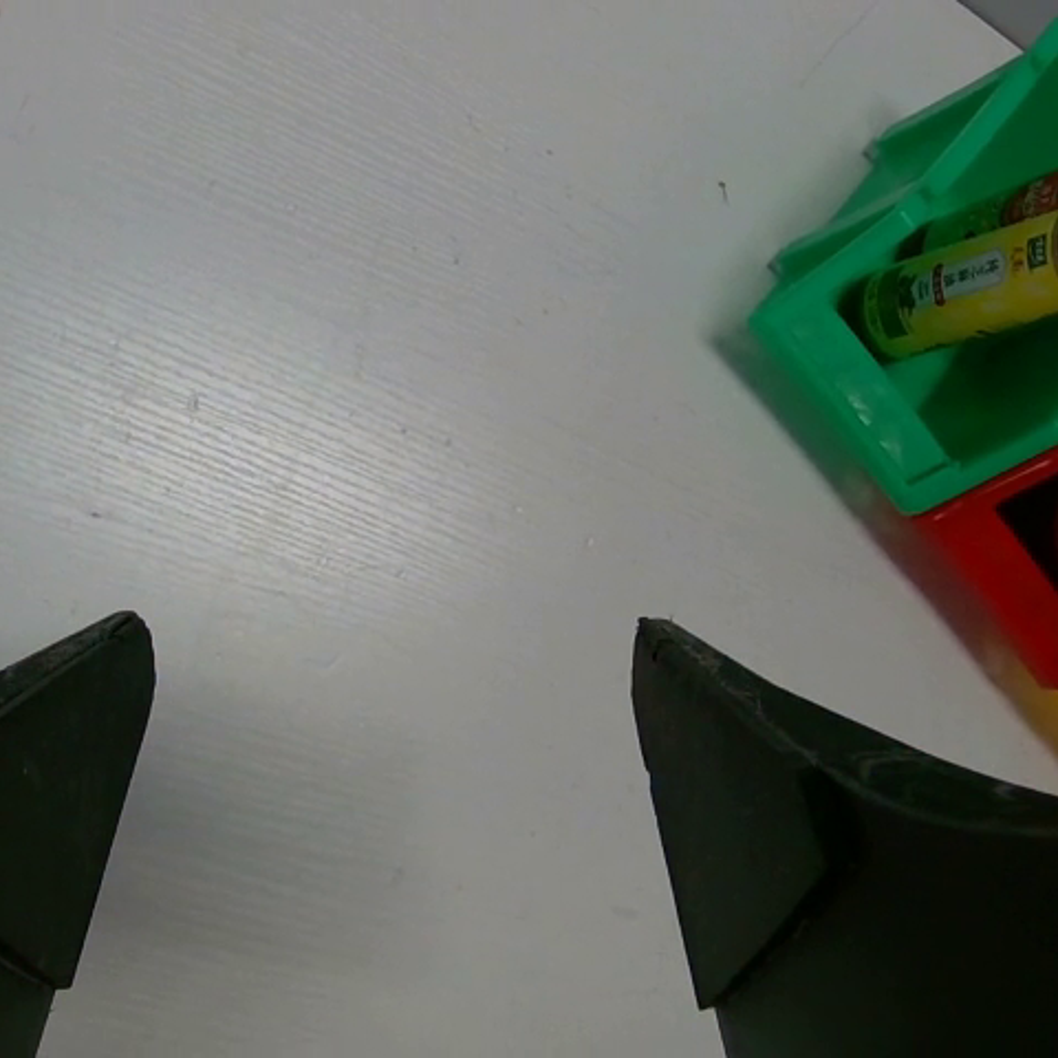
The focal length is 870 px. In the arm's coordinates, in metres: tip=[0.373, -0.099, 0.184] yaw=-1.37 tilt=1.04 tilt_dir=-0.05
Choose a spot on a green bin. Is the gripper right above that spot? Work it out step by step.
Green bin: at (944, 419)
Where the gripper would land: (225, 629)
Gap right in the image ≈ 0.330 m
Gap up in the image ≈ 0.098 m
Image right, in the arm's axes = (cos(yaw), sin(yaw)) = (cos(-1.37), sin(-1.37)) = (0.199, -0.980)
Image up, in the arm's axes = (-sin(yaw), cos(yaw)) = (0.980, 0.199)
Move = gap right · image right + gap up · image up = 0.330 · (0.199, -0.980) + 0.098 · (0.980, 0.199) = (0.162, -0.304) m
New position = tip + move = (0.373, -0.099) + (0.162, -0.304) = (0.535, -0.403) m
Length of the move = √(0.162² + (-0.304)²) = 0.344 m
Lined up (within 0.02 m)? 0.344 ≥ 0.02, so no
